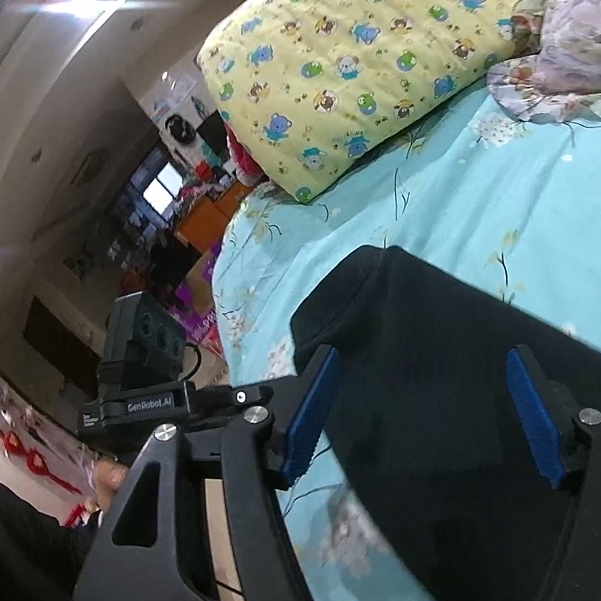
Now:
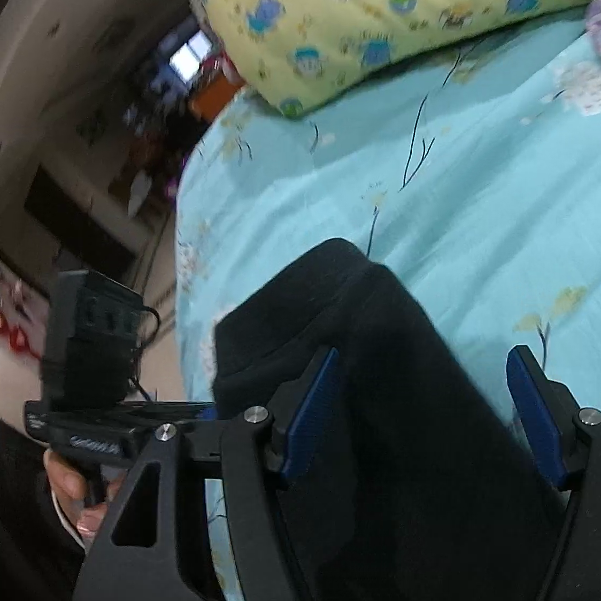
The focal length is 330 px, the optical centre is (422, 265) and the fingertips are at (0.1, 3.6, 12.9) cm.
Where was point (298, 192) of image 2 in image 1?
[324, 246]
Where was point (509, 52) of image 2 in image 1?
[444, 123]
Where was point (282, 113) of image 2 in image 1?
[297, 200]
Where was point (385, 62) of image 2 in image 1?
[364, 151]
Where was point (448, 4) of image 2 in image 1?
[397, 101]
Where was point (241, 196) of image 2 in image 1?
[278, 262]
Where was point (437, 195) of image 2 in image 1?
[420, 216]
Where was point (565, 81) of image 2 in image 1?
[482, 129]
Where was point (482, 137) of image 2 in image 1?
[439, 176]
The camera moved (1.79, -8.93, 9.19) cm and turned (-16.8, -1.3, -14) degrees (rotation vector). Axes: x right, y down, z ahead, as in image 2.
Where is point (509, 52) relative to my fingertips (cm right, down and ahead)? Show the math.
Match in image 1: (444, 123)
Lens distortion: too large to triangulate
Estimated depth: about 23.7 cm
Right of the camera: about 7.7 cm
Down from the camera: about -18.6 cm
From the fingertips = (right, down, depth) - fingertips = (7.7, -18.6, 23.7) - (0.1, 3.6, 12.9) = (7.6, -22.2, 10.8) cm
Between the fingers? no
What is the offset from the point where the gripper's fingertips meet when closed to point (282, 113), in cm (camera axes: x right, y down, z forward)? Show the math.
Match in image 1: (297, 200)
Lens distortion: too large to triangulate
Estimated depth: about 27.1 cm
Right of the camera: about -13.4 cm
Down from the camera: about -14.6 cm
From the fingertips = (right, down, depth) - fingertips = (-13.4, -14.6, 27.1) - (0.1, 3.6, 12.9) = (-13.5, -18.2, 14.2) cm
Between the fingers? no
